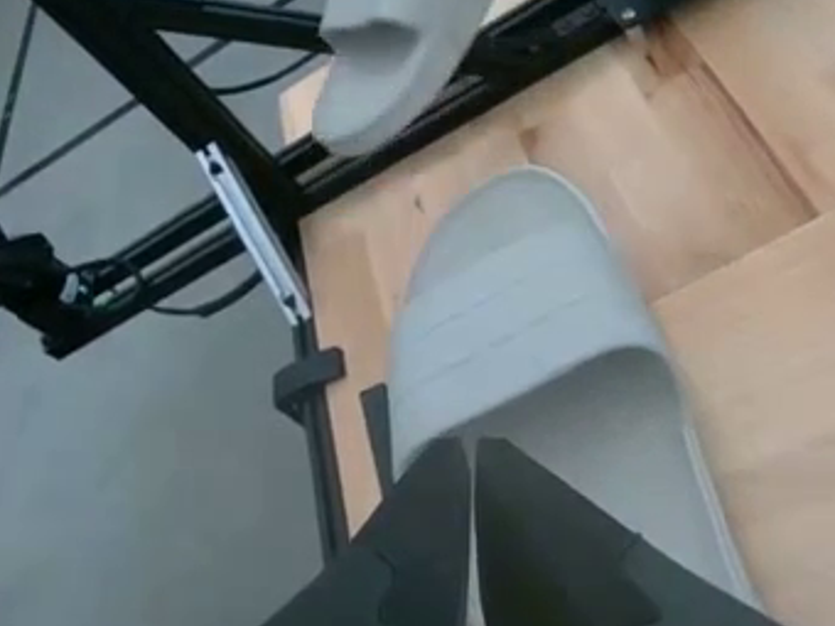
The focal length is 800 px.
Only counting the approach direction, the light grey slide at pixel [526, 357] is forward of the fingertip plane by 6 in.
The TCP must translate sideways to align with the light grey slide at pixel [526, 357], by 1 in to the right.
